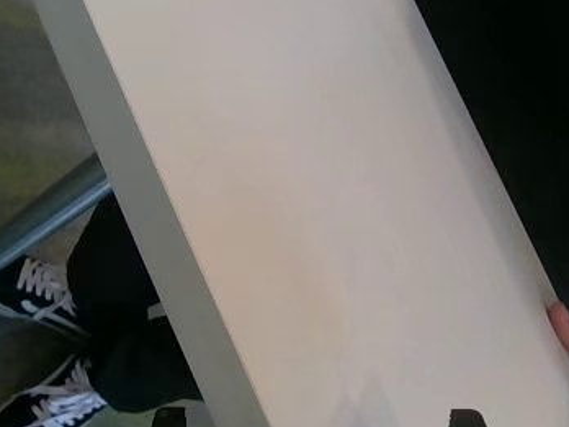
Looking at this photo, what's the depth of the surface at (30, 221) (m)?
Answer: It's about 0.466 meters away.
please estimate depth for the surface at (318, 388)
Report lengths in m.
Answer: Approximately 0.167 meters.
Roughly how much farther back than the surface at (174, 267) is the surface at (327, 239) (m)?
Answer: Around 0.058 meters, I think.
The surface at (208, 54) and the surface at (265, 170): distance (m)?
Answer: It comes to 0.038 meters.
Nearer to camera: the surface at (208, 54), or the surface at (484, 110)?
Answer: Going with the surface at (208, 54).
